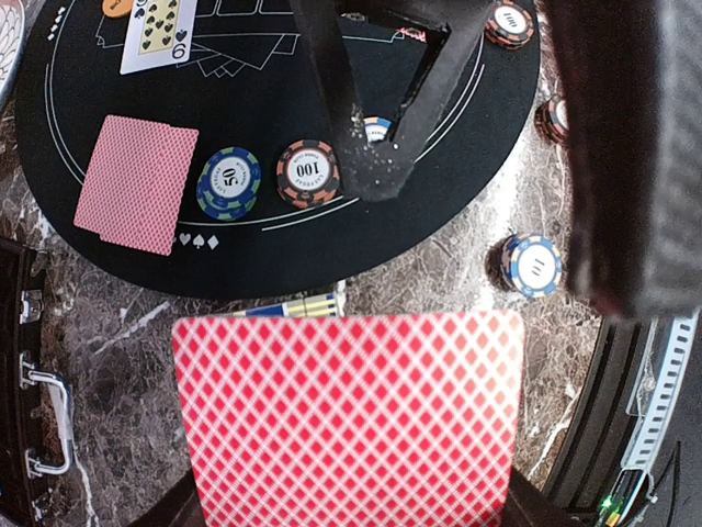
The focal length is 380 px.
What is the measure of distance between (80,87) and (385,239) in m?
0.29

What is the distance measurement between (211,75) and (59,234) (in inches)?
6.90

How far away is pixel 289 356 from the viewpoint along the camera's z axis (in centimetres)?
6.1

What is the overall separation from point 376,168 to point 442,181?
0.15 metres

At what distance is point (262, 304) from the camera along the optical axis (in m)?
0.25

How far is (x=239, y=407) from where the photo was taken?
0.06m

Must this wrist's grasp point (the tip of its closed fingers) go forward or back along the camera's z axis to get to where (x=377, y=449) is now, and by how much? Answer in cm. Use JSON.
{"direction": "back", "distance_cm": 3.1}

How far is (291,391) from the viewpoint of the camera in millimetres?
62

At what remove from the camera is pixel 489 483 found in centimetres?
6.1

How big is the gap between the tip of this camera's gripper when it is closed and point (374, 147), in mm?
87

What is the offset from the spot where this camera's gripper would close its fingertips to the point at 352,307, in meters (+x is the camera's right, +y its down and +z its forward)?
(0.005, -0.026, 0.153)

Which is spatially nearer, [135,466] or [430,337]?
[430,337]

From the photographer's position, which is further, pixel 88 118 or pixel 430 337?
pixel 88 118

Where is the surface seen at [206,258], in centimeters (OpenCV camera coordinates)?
(-9.1, -0.4, 24.4)

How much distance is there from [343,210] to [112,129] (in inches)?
7.31

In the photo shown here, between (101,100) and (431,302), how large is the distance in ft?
0.99

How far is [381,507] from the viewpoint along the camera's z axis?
0.06m

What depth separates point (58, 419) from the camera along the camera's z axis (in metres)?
0.24

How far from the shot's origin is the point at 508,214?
9.56 inches

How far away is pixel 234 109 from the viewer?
24.3 centimetres

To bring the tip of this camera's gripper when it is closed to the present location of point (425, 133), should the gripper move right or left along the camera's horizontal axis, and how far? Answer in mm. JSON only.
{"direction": "right", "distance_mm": 22}

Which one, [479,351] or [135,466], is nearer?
[479,351]

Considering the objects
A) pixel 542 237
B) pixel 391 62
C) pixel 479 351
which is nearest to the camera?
pixel 479 351

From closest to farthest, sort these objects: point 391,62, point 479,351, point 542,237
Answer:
point 479,351
point 542,237
point 391,62

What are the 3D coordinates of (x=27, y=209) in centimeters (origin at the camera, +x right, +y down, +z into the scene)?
(-27.5, -4.9, 24.8)

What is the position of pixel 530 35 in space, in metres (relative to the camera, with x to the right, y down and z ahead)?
(0.145, -0.175, 0.226)

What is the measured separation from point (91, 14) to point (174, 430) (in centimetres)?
37.6
